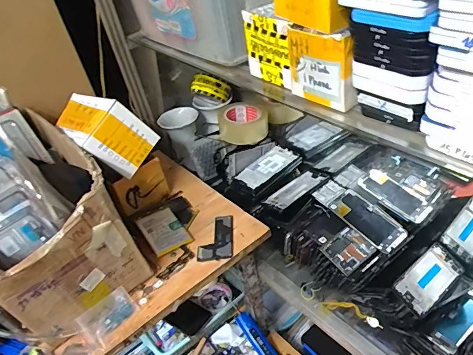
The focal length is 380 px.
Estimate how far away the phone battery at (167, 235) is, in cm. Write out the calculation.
Edge pixels: (152, 212), (176, 249)
Actual size ≈ 7.8 cm
Size in pixels = √((176 - 152)² + (249 - 212)²) = 44 px
Distance from the camera = focal length · actual size / size in pixels = 380 · 7.8 / 44 = 67.4 cm
